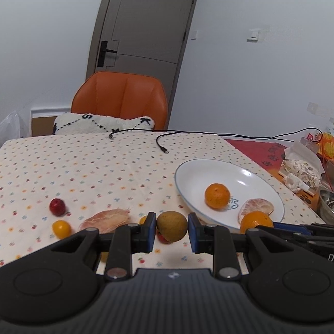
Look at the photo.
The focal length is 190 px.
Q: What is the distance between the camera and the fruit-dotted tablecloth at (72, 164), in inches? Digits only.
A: 14.2
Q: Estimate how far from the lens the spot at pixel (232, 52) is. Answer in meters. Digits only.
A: 1.158
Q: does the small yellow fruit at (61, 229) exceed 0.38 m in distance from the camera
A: no
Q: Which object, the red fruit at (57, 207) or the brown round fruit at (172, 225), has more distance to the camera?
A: red fruit
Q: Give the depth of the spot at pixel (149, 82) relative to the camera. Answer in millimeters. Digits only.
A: 918
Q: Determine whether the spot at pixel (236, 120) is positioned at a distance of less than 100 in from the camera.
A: yes
